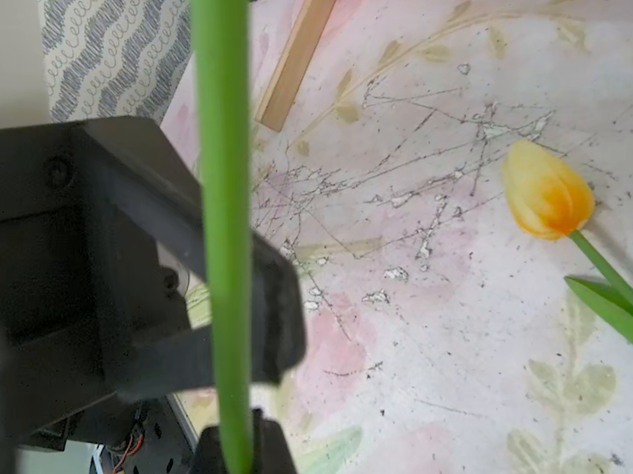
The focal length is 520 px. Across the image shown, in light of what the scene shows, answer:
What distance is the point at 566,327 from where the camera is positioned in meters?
0.266

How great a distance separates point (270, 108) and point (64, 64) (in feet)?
1.127

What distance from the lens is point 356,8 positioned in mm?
435

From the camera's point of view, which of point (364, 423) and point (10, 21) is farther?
point (364, 423)

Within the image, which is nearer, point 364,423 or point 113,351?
point 113,351

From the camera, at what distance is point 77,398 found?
12.7cm

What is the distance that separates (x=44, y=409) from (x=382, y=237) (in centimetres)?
25.9

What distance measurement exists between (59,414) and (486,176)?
256mm

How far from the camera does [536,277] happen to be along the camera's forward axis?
280mm

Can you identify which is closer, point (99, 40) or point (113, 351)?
point (113, 351)

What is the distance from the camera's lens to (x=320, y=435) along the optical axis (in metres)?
0.347

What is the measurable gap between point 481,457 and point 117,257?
218mm

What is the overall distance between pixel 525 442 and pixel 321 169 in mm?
216

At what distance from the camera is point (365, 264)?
1.169ft

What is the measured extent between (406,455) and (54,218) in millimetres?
239

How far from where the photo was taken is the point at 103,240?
0.399 ft

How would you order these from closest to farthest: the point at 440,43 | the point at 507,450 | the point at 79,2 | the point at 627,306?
the point at 627,306 < the point at 507,450 < the point at 440,43 < the point at 79,2

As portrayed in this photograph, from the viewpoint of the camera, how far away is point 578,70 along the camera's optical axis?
0.290 meters

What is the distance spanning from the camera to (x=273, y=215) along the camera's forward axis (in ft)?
1.442

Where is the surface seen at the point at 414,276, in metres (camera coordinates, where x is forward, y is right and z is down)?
(0.328, 0.055, 0.019)

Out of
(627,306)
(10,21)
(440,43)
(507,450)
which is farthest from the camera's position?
(440,43)

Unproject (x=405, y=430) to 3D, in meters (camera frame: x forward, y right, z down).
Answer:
(0.308, 0.044, 0.094)

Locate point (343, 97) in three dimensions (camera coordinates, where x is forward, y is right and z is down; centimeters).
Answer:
(41.4, 2.0, -10.6)
